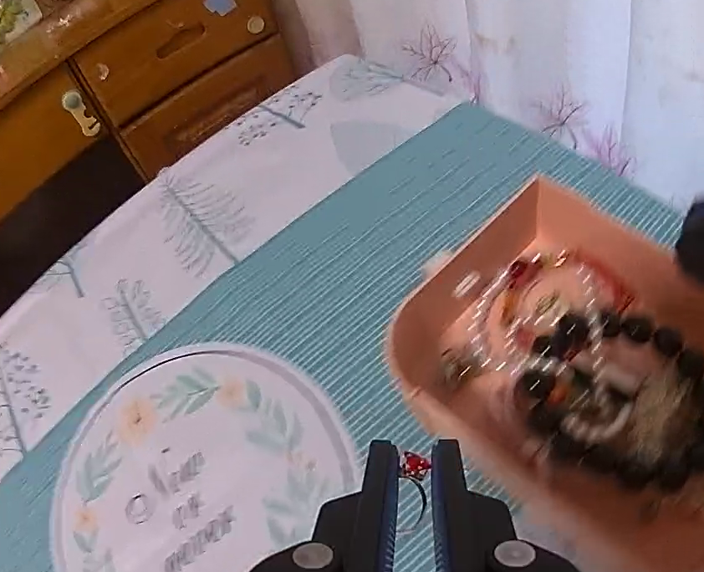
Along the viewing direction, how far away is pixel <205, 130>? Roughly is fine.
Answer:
approx. 0.87 m
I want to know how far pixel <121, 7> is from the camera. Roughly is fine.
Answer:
approx. 0.68 m
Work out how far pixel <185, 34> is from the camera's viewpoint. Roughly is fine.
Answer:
approx. 0.74 m
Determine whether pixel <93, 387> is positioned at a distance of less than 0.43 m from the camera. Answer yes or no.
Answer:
yes
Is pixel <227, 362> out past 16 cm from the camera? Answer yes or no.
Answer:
yes
